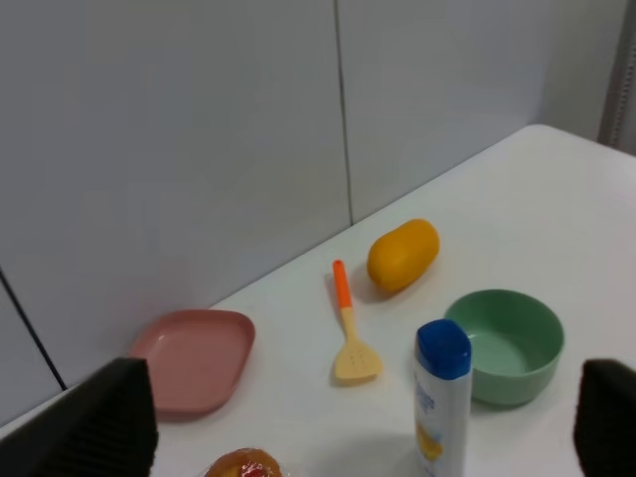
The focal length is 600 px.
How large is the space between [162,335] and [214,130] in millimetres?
230

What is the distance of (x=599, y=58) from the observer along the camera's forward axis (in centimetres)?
96.3

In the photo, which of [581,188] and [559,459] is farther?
[581,188]

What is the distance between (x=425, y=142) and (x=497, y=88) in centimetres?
13.9

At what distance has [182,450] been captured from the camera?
536 millimetres

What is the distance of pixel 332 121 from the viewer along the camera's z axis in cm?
68.0

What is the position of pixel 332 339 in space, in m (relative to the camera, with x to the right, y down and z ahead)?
(0.016, 0.108, 0.627)

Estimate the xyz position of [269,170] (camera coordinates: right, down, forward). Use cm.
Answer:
(-5.1, -7.0, 65.6)

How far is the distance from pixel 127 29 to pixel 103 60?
0.032 metres

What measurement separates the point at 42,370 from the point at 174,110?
0.931 ft

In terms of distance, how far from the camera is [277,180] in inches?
26.38

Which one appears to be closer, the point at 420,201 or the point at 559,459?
the point at 559,459

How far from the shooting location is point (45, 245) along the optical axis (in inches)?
21.12

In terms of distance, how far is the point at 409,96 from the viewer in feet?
2.419

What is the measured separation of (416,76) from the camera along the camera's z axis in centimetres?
72.7

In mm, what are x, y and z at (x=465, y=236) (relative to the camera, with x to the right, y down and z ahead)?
(182, 1, 742)

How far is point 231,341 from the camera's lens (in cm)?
64.3

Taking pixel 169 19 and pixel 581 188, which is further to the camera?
pixel 581 188

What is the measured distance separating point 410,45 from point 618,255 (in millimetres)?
330

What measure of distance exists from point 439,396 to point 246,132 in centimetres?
33.6

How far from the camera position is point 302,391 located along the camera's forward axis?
57.5 cm
